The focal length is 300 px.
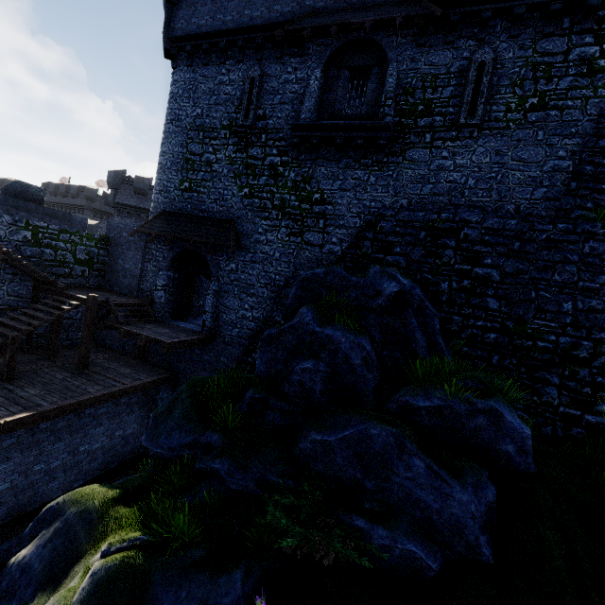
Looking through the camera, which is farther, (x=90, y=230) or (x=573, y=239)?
(x=90, y=230)

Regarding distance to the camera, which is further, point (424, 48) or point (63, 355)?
point (63, 355)

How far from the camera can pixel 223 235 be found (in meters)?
13.8

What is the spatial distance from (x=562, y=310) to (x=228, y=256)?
12754 millimetres

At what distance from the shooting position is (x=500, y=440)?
692 cm

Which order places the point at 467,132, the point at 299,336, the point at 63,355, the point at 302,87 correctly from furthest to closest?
the point at 63,355
the point at 302,87
the point at 467,132
the point at 299,336

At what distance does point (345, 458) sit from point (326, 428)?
33.0 inches

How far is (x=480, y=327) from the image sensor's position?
9.82m

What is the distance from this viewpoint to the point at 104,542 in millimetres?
6852

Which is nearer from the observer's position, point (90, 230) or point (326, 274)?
point (326, 274)

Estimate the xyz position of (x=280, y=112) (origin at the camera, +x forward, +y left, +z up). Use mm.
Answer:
(13438, 987, 8461)

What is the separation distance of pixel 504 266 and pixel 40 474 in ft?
56.9

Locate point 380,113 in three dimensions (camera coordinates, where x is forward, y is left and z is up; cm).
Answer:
(1174, -303, 732)

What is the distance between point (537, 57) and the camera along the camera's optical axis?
1016cm

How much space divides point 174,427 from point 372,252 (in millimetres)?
9063

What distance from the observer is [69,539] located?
23.1ft

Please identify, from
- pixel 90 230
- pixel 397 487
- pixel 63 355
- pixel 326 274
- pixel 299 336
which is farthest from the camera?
pixel 90 230

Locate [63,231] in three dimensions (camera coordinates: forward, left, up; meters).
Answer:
(14.61, 11.53, 3.45)

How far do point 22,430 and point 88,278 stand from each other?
869cm

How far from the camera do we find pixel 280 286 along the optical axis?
13.3 metres

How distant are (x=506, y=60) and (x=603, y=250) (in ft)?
23.7

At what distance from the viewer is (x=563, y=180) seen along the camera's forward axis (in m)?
9.86

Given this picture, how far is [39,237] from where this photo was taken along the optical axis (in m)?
13.7
